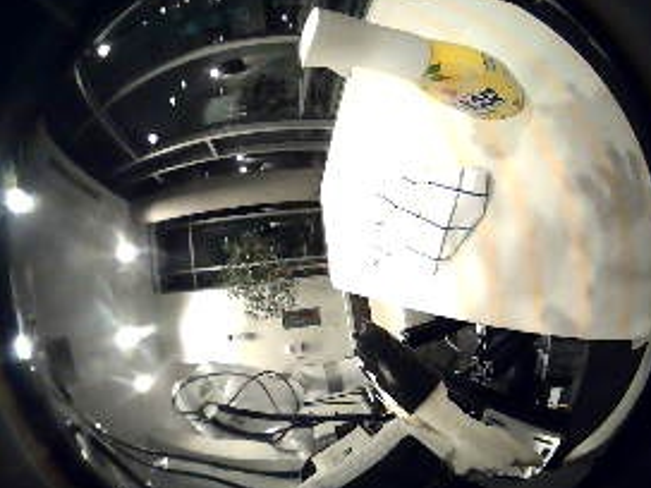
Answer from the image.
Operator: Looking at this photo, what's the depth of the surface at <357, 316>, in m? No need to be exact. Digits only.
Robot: 3.15
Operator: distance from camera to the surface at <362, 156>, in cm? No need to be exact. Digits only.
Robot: 64
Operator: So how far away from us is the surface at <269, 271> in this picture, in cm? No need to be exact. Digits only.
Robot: 259
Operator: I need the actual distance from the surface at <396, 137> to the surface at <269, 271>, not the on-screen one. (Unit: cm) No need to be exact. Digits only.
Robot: 249
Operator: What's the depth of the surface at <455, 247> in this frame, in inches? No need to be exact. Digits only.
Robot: 10
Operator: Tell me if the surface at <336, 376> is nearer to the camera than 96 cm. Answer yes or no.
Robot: yes
